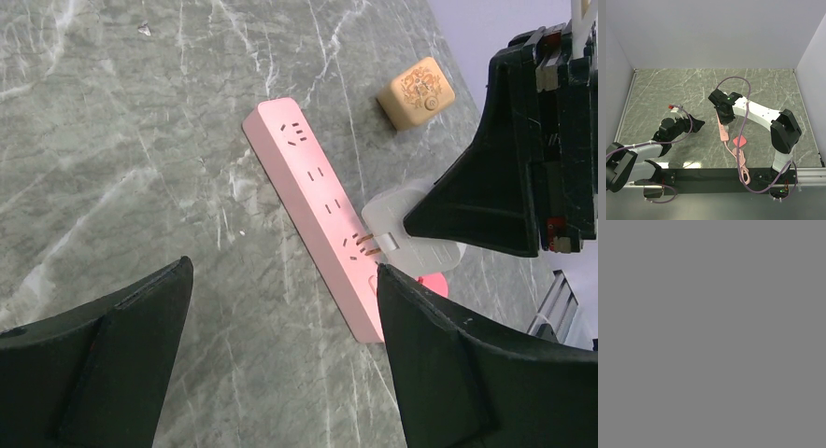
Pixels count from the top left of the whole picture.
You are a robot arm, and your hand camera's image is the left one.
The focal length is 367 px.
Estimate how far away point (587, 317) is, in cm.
66.7
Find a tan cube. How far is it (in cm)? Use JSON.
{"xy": [418, 90], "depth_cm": 38.2}
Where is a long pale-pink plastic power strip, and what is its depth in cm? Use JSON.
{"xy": [308, 177], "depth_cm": 27.4}
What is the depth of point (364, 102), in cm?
41.5
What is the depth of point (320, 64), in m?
0.382
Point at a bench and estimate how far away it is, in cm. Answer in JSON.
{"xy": [112, 140], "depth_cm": 21.6}
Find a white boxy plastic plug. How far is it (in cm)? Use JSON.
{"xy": [397, 219], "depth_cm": 24.7}
